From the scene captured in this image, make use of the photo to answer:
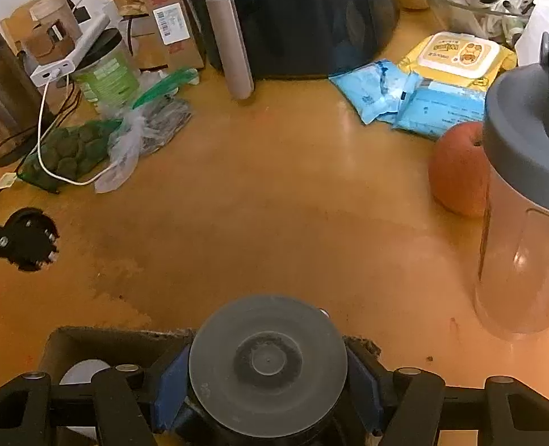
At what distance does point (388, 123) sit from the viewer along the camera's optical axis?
17.26 inches

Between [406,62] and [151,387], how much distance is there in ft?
1.56

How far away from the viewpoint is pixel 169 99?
1.891ft

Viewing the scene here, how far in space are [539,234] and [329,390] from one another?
0.13 meters

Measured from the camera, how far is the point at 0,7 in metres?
1.19

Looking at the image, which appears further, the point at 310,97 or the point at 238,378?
the point at 310,97

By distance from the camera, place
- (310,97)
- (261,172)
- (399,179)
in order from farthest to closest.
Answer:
1. (310,97)
2. (261,172)
3. (399,179)

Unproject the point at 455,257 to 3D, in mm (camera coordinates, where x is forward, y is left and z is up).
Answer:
(318, -144, -26)

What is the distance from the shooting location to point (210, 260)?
1.258ft

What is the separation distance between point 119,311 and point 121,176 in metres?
0.19

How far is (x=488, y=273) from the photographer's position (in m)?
0.24

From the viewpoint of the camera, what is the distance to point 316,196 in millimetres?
399

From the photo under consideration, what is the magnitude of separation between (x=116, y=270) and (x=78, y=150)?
0.21 meters

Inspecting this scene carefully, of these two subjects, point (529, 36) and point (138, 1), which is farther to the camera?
point (138, 1)

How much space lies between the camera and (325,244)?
36.0 centimetres

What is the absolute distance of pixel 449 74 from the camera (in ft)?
1.37

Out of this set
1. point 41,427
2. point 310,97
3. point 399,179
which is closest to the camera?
point 41,427

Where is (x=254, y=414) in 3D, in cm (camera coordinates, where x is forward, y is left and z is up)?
(11.2, 0.6, -5.4)

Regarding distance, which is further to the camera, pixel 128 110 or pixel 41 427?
pixel 128 110

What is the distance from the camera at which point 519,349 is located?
257 millimetres

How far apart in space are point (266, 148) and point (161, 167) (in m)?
0.13

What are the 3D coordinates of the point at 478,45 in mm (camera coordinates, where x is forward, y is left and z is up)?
(410, -227, 202)

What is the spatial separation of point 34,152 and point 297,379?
58.2 centimetres
